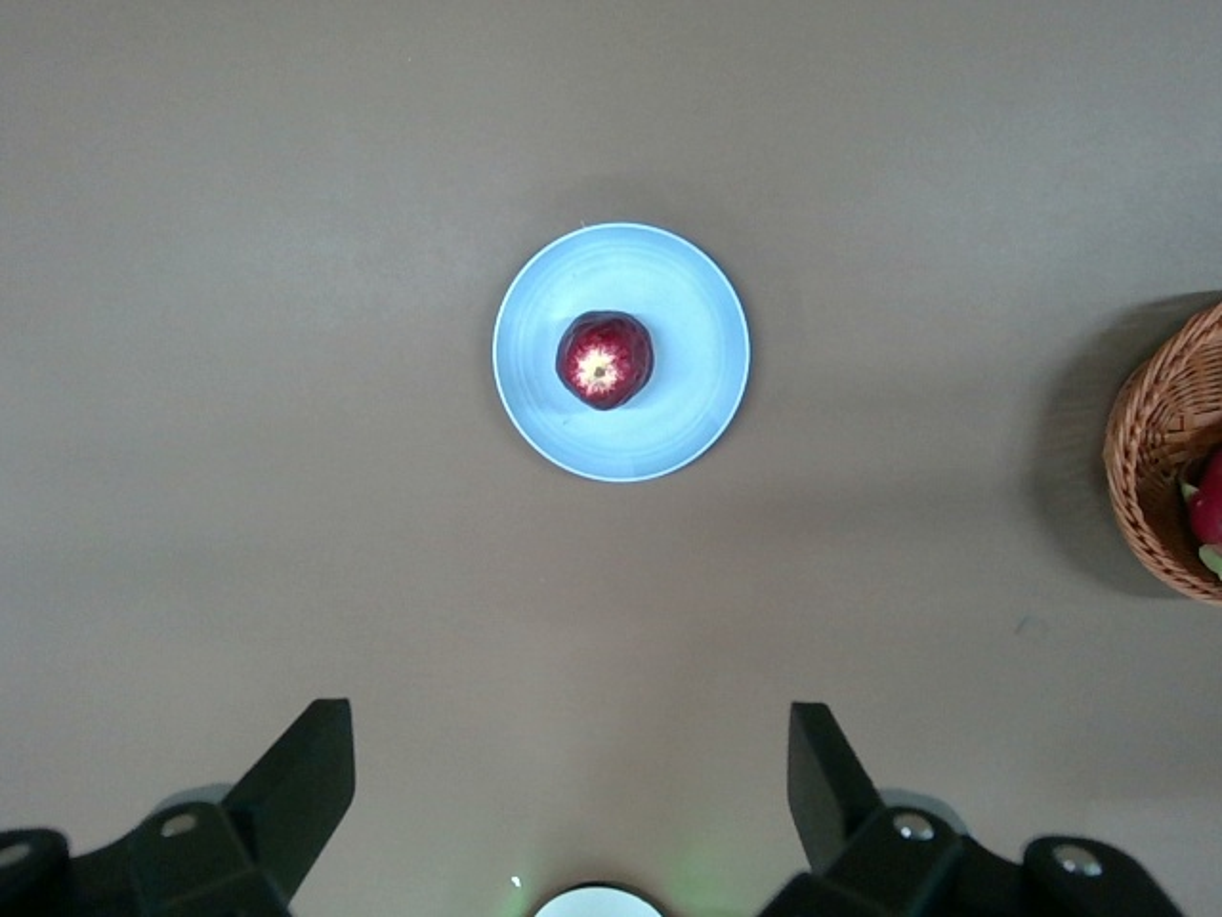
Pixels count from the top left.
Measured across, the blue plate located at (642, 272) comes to 20.1 centimetres.
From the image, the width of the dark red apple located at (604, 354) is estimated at 6.8 centimetres.
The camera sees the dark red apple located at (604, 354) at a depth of 51.9 centimetres.
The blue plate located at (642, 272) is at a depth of 57.8 centimetres.
